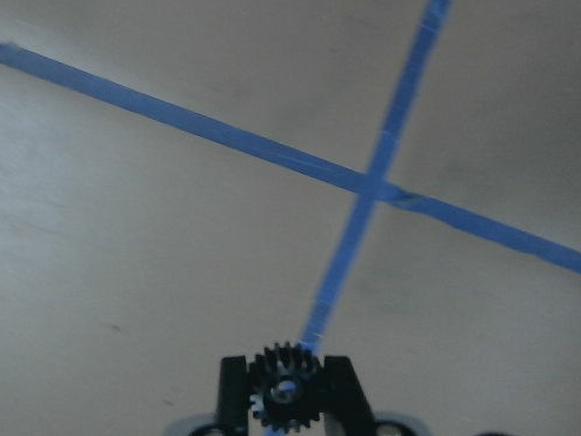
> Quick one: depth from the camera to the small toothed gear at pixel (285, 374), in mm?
Depth: 140 mm.
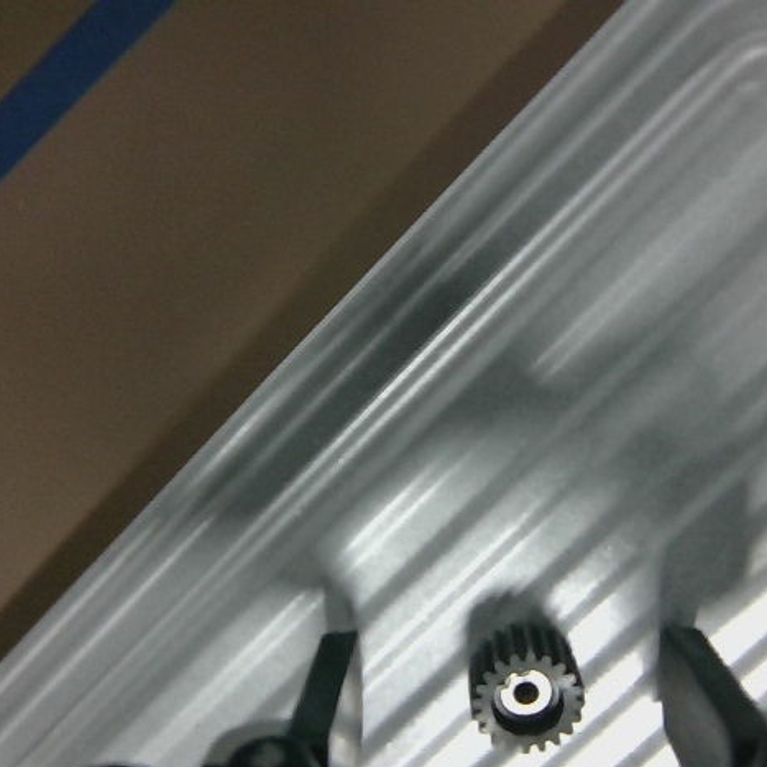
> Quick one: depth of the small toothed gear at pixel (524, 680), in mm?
Depth: 144 mm.
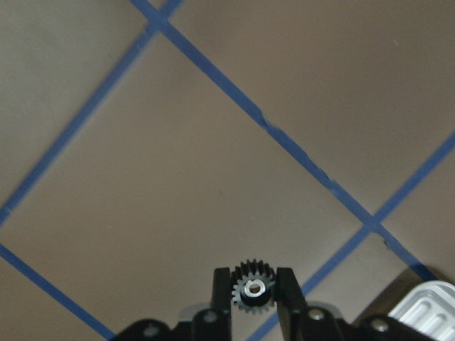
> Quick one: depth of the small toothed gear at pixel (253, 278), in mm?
Depth: 145 mm.
